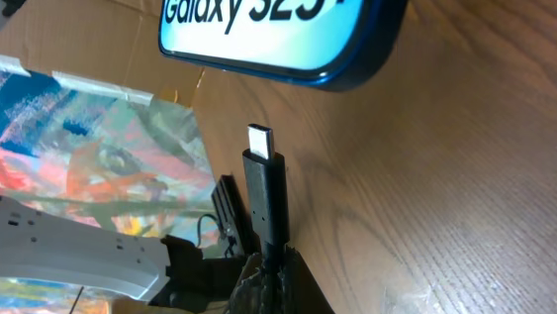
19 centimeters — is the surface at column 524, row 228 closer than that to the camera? No
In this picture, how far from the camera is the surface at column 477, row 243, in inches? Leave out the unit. 10.3
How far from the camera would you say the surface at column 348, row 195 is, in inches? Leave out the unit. 15.0
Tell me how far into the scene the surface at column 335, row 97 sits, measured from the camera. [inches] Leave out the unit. 16.6
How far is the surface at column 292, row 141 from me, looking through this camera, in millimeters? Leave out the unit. 485
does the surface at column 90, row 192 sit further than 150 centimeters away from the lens No
